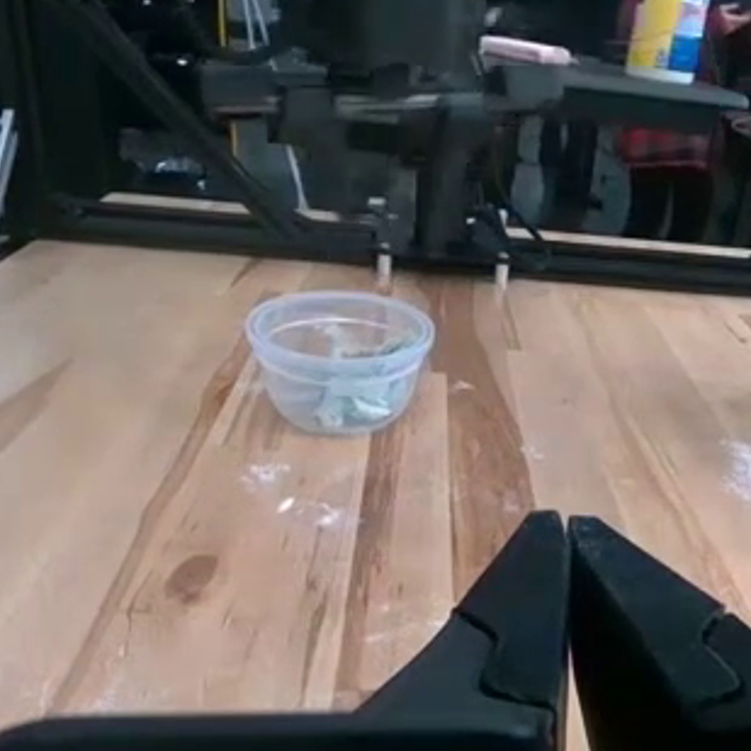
Question: the depth at the container seen at (x=336, y=341) (mm)?
Answer: 503 millimeters

Question: What width must the gripper clear to close on the container seen at (x=336, y=341) (mm)?
Answer: 88 millimeters

